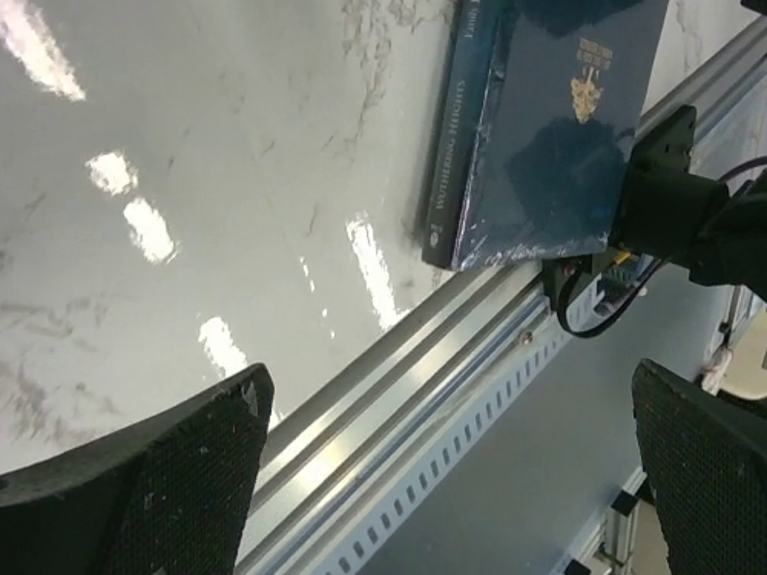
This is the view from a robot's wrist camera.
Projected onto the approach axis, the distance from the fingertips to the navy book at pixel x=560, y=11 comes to 186 millimeters.
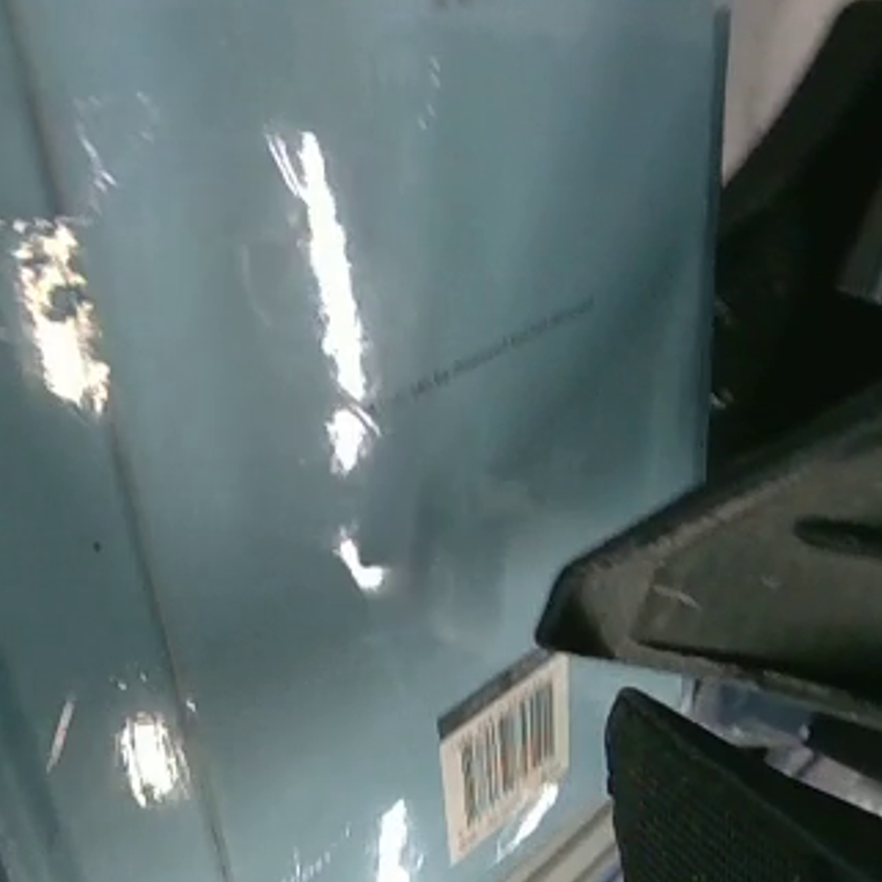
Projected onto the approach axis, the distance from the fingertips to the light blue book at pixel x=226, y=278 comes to 17 millimeters.
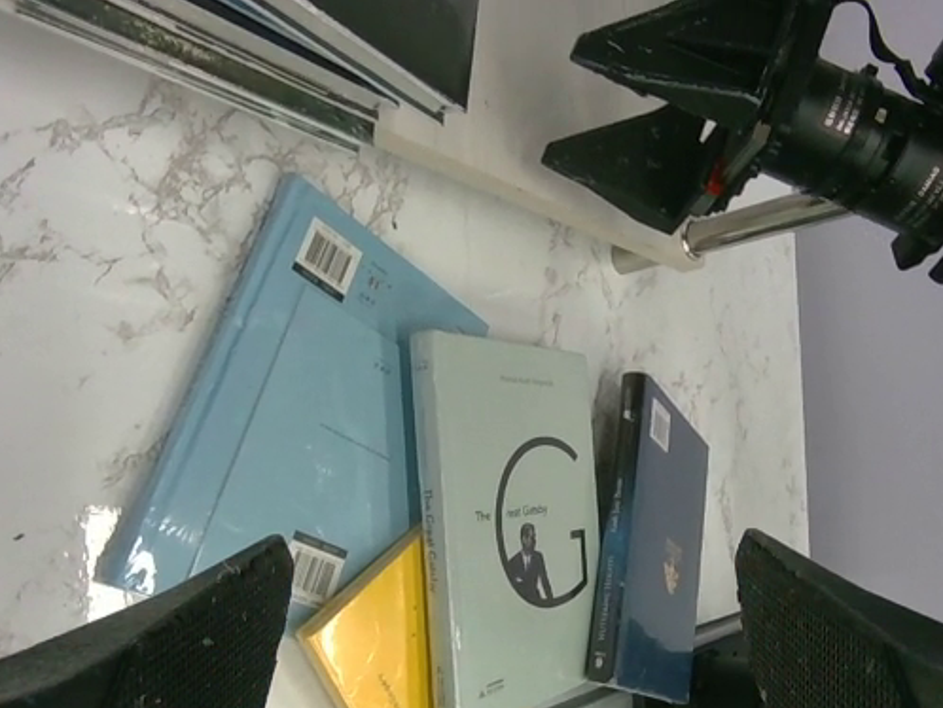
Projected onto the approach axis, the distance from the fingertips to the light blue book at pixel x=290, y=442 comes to 156 millimeters.
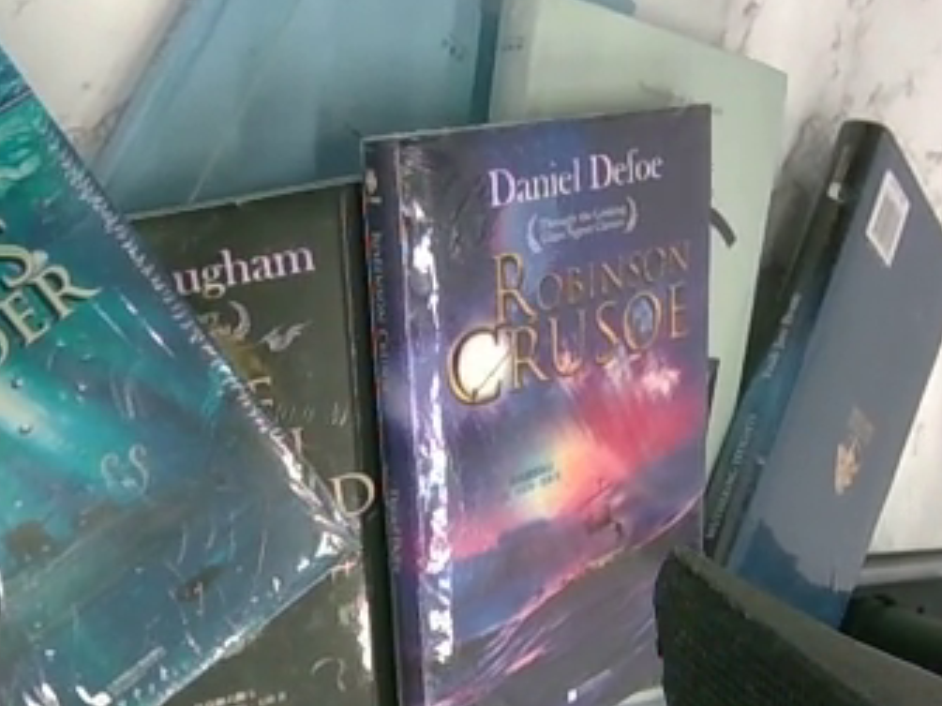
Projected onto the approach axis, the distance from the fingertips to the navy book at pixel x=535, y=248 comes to 182 millimeters.
